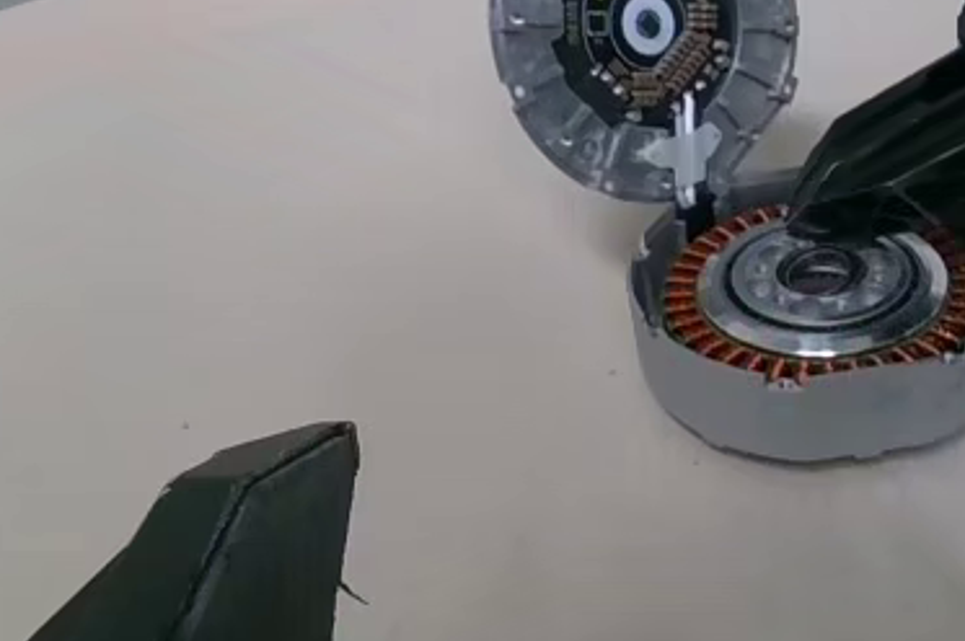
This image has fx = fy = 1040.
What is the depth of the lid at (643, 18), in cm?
23.3
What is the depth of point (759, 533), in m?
0.192
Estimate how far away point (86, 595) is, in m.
0.069
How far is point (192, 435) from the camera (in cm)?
23.0
